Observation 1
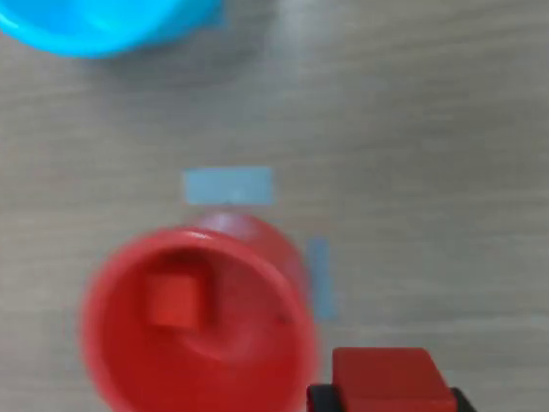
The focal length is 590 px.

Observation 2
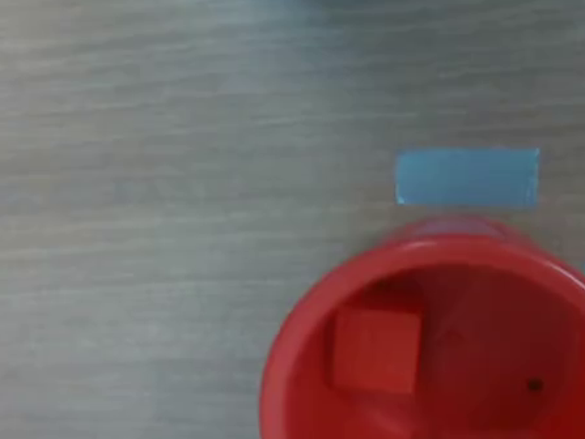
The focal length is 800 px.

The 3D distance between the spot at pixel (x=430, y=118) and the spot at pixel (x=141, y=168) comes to 3.8 in.
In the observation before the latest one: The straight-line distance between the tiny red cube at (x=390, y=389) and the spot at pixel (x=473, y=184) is 6.3 in.
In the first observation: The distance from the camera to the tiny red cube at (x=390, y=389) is 5.5 in.
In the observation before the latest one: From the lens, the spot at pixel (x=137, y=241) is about 8.9 in away.
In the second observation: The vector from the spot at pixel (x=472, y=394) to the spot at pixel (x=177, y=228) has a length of 4.5 in.
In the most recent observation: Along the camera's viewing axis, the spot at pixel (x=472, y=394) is 10.2 in out.
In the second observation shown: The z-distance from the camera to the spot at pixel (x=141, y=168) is 10.7 in.
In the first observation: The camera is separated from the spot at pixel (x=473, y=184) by 10.9 in.
